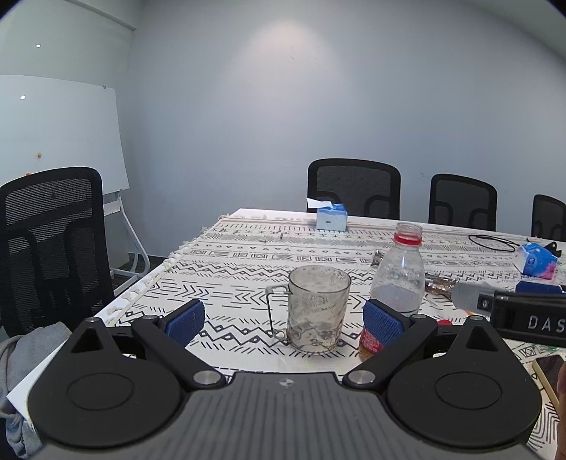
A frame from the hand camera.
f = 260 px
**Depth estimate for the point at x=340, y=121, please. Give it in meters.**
1.677 meters.

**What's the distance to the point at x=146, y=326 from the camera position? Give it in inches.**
That's 3.4 inches.

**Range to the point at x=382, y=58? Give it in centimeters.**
It's 147.6 centimeters away.

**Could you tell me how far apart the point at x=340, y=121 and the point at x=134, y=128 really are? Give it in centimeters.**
Looks like 172.4 centimeters.

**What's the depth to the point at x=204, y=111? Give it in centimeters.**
177.3 centimeters.

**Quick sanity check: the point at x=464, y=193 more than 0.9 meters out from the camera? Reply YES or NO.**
YES

